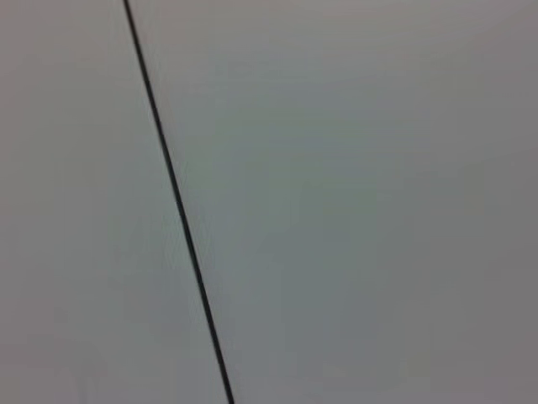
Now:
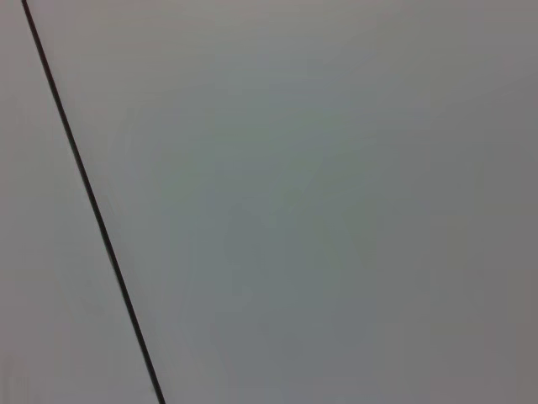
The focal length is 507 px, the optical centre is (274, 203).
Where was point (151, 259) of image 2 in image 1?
[233, 266]
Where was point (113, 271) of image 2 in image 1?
[192, 274]
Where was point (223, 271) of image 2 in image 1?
[308, 286]
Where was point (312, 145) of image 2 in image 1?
[417, 153]
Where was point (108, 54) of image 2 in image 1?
[200, 43]
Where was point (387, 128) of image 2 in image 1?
[507, 138]
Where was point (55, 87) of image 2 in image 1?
[145, 76]
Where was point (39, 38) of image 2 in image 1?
[131, 23]
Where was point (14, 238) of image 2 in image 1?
[97, 232]
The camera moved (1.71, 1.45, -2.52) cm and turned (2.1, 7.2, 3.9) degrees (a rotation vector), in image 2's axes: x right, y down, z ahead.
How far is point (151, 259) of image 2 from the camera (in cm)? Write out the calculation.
In image 1: (233, 266)
Lens distortion: small
Without the rotation = (233, 266) rotated by (-2.1, -7.2, -3.9) degrees = (173, 291)
Disparity in y = 291 − 259 = 32 px
Pixels from centre = 291 − 203 = 88 px
Depth = (focal length × move down − pixels from centre × move ahead) ÷ disparity = (507 × 1.45 − 88 × (-2.52)) ÷ 32 = (735.15 − (-221.76)) ÷ 32 = 956.91 ÷ 32 = 29.9 cm
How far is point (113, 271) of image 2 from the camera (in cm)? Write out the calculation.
In image 1: (192, 274)
Lens distortion: small
Without the rotation = (192, 274) rotated by (-2.1, -7.2, -3.9) degrees = (130, 303)
Disparity in y = 303 − 271 = 32 px
Pixels from centre = 303 − 203 = 100 px
Depth = (focal length × move down − pixels from centre × move ahead) ÷ disparity = (507 × 1.45 − 100 × (-2.52)) ÷ 32 = (735.15 − (-252)) ÷ 32 = 987.15 ÷ 32 = 30.8 cm
